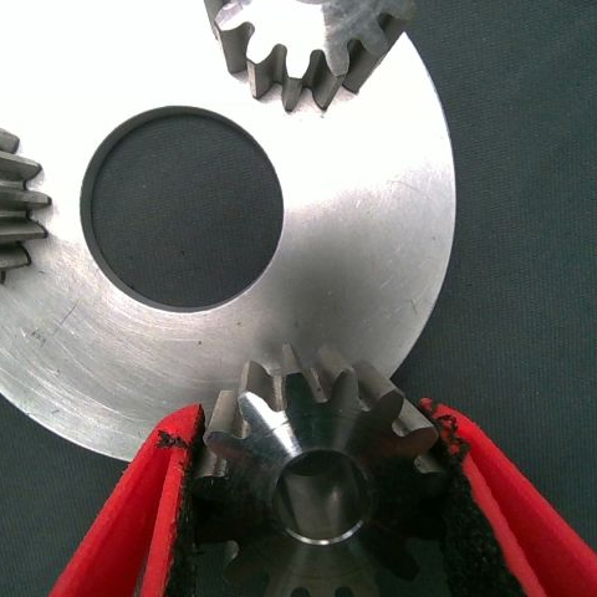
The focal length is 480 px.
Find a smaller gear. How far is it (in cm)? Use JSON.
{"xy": [316, 475], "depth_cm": 8.3}
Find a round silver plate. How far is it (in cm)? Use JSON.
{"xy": [97, 361], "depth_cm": 12.4}
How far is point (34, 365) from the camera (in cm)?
12.4
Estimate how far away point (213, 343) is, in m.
0.12
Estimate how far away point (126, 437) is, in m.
0.13
